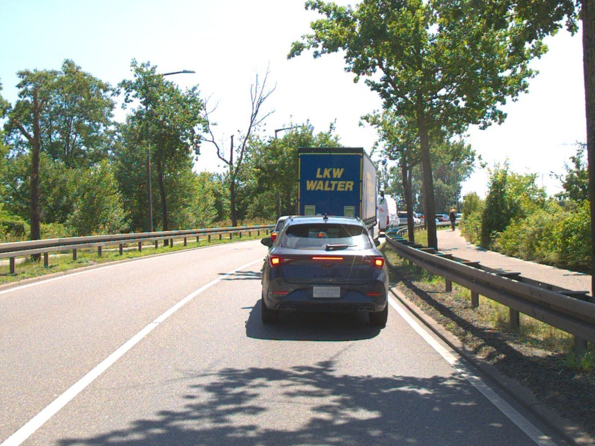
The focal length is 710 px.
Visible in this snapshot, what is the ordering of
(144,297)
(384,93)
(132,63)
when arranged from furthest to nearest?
(132,63), (384,93), (144,297)

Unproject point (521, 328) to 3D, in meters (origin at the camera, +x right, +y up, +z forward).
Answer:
(2.68, -1.20, 8.59)

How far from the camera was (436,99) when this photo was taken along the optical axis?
19.0 m

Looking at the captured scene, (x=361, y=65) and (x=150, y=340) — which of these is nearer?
(x=150, y=340)

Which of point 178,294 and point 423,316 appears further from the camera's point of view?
point 178,294

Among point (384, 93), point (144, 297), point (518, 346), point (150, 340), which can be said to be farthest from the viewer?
point (384, 93)

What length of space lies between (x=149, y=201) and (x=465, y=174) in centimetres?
1771

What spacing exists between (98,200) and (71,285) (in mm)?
26505

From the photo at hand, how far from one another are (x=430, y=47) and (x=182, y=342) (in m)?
11.3

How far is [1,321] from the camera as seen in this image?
974 cm

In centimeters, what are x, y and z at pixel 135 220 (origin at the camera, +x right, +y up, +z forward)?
(-1002, 13, 4379)

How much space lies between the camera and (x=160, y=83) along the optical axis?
3134 centimetres

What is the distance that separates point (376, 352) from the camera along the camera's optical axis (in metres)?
7.83

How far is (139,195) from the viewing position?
148 feet

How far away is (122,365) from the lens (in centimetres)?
706

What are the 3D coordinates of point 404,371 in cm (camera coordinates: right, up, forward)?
(103, -136, 688)

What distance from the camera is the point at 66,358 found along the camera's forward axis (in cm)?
726

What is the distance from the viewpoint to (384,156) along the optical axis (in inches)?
1199

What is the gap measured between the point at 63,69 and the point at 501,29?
172 ft

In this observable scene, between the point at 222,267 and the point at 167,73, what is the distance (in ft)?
67.8

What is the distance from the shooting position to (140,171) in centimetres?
4442

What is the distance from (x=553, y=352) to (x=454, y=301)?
13.4 ft

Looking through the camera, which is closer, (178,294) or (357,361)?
(357,361)
